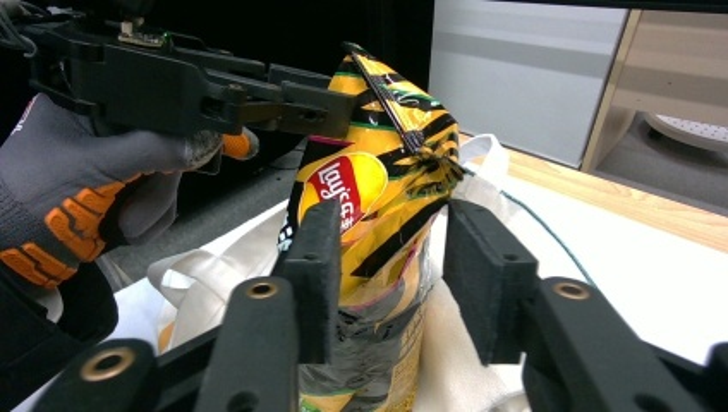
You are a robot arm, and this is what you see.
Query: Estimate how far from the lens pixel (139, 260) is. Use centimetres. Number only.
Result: 120.4
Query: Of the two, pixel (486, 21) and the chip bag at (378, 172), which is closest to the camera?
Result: chip bag at (378, 172)
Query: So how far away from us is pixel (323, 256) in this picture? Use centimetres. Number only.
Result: 7.7
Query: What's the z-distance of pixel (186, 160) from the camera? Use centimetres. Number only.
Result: 17.6
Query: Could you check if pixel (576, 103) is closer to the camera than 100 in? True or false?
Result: true
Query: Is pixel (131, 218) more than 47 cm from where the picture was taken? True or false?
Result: false
